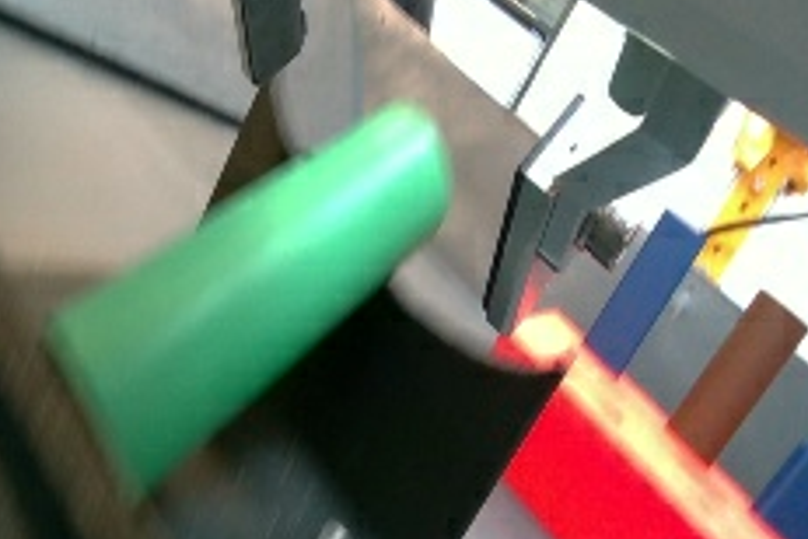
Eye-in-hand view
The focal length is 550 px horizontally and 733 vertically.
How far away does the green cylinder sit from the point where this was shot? 10.0 centimetres
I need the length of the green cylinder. 9.9 centimetres
